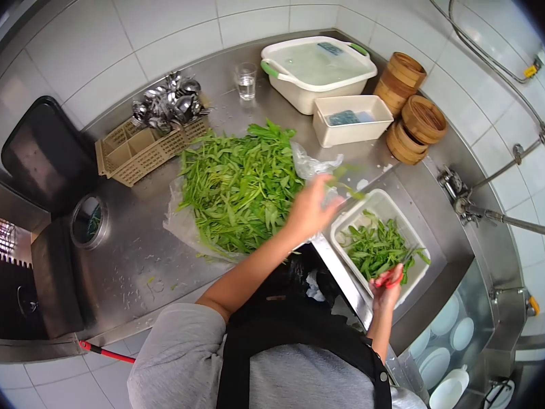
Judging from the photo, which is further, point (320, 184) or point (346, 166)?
point (346, 166)

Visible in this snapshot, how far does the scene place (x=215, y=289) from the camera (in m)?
0.362

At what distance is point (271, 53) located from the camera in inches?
24.84

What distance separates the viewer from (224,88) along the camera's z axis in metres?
0.761

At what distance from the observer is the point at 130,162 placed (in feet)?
1.739

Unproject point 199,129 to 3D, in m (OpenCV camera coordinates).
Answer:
(-0.237, -0.244, 0.622)

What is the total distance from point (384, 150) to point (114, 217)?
1036mm

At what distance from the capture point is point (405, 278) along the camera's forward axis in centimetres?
66.0

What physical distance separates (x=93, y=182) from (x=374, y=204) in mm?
1159

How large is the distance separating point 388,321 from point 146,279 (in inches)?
25.96

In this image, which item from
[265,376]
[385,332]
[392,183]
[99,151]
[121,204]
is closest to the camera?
[265,376]

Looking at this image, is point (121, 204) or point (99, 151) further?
point (121, 204)

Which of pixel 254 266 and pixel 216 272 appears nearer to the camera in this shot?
pixel 254 266

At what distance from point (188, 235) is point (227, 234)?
11.2 centimetres

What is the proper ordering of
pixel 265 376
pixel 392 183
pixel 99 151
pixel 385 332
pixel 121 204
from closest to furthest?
pixel 265 376
pixel 385 332
pixel 99 151
pixel 121 204
pixel 392 183

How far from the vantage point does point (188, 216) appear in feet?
1.690

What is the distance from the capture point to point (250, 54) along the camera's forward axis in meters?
0.747

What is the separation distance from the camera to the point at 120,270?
1.698 feet

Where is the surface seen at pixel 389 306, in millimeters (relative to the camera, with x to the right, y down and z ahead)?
(268, 229, 380)

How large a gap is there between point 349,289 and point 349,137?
50.2cm

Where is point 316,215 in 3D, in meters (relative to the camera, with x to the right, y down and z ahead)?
(0.080, 0.020, 0.375)

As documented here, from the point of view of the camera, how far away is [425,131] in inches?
20.37

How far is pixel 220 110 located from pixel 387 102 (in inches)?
24.80
